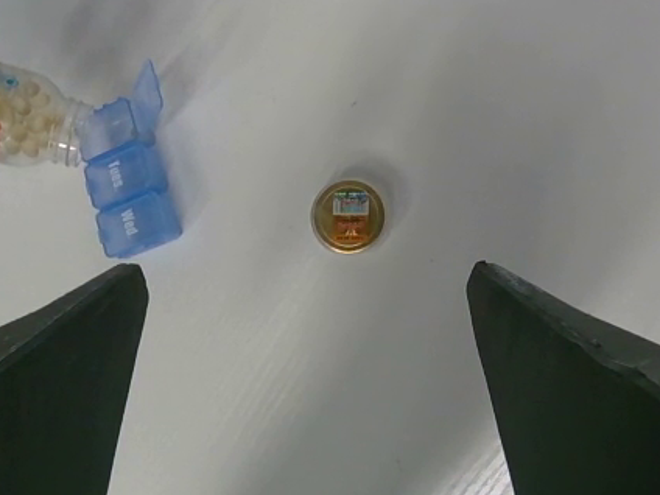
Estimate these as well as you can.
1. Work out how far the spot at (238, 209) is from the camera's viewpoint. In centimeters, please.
around 33.3cm
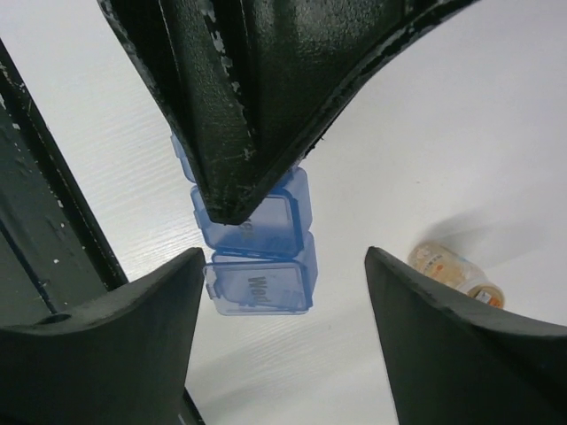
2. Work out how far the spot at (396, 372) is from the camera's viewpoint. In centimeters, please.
around 11.2cm
